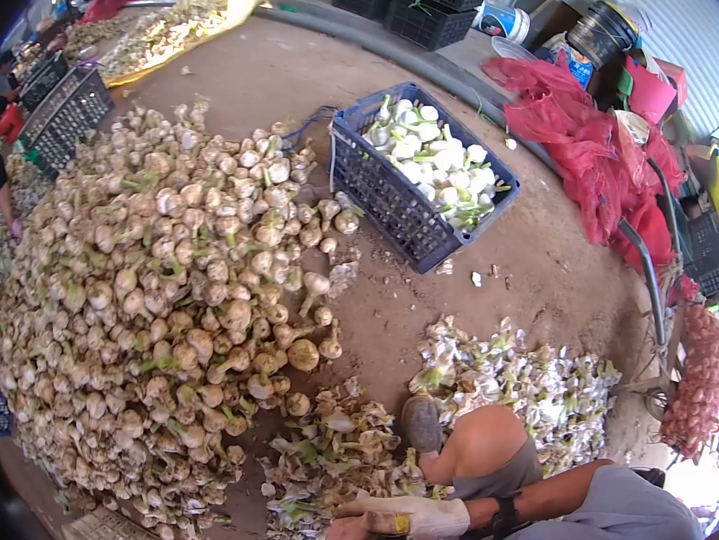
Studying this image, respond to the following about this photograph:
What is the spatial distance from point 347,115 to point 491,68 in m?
1.023

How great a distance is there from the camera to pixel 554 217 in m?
0.967

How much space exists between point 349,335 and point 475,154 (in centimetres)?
57.8

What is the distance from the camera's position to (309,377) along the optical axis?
670 mm

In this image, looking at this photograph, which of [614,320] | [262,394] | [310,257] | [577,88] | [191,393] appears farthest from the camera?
[577,88]

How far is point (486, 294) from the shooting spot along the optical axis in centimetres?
80.8

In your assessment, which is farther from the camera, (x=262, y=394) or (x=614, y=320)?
(x=614, y=320)

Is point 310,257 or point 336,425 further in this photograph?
point 310,257

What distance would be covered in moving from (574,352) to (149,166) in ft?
4.743

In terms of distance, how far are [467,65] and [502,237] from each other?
2.891 ft

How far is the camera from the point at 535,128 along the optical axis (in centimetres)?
91.5

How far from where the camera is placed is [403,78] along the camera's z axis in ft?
3.381

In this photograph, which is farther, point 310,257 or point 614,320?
point 614,320

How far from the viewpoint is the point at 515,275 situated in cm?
85.5

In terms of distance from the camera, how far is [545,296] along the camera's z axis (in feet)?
2.789

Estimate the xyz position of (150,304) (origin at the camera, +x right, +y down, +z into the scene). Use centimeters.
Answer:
(-46.2, 7.4, 50.7)

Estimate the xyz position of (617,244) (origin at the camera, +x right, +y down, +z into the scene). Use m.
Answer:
(1.226, -0.130, 0.953)

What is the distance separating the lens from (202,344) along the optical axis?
1.684ft

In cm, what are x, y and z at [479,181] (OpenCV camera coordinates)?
(29.0, -21.7, 63.4)

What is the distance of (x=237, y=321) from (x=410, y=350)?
440mm

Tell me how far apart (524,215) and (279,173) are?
0.872m

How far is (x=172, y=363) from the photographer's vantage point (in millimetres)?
455

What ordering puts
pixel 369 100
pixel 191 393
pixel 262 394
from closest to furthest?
pixel 191 393 < pixel 262 394 < pixel 369 100
